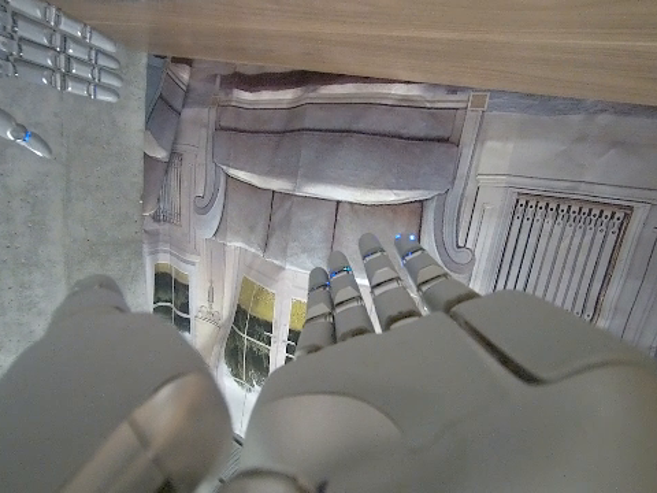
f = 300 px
Q1. Compute the depth of the surface at [451, 237] in camera coordinates.
1. 54.9 centimetres 2. 32.1 centimetres 3. 93.7 centimetres 4. 160.1 centimetres
A1. 1.

Q2. What's the as-the-crow-flies distance from the surface at [437, 244] to the surface at [631, 130]?
1. 28.1 centimetres 2. 16.6 centimetres
A2. 1.

Q3. So how far away from us is the surface at [489, 280] in this picture?
1. 52.8 centimetres 2. 24.1 centimetres 3. 11.0 centimetres 4. 115.8 centimetres
A3. 1.

Q4. depth from camera for the surface at [466, 206]
1. 88.0 centimetres 2. 144.5 centimetres 3. 53.6 centimetres 4. 32.7 centimetres
A4. 3.

Q5. How much distance separates the camera from the surface at [633, 312]?
1. 73.6 centimetres 2. 46.7 centimetres
A5. 2.

Q6. Compute the depth of the surface at [631, 130] in camera coordinates.
1. 77.9 centimetres 2. 236.8 centimetres 3. 135.8 centimetres 4. 44.7 centimetres
A6. 4.

Q7. is the camera less than 36 centimetres away from the surface at [437, 244]
1. No 2. Yes
A7. 1.

Q8. Where along the depth axis is the surface at [470, 189], counting from the camera?
1. 97.6 centimetres 2. 53.2 centimetres 3. 179.3 centimetres
A8. 2.

